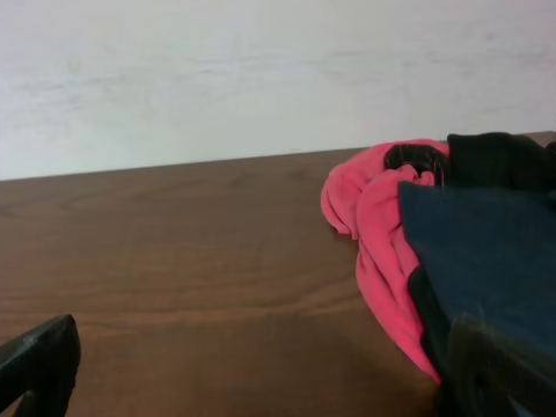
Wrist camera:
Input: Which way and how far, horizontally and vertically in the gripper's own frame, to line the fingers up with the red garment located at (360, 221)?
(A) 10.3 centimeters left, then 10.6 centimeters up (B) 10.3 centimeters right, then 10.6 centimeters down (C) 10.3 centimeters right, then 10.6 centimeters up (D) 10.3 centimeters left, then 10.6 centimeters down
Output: B
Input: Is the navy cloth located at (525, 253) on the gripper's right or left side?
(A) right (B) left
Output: A
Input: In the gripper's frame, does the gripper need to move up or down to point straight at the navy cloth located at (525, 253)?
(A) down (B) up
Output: A
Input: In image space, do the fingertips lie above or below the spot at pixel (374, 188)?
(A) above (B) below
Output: B
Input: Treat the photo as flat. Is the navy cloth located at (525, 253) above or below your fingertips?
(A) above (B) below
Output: A
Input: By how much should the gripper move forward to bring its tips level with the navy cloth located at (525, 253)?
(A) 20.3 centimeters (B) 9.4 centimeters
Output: A
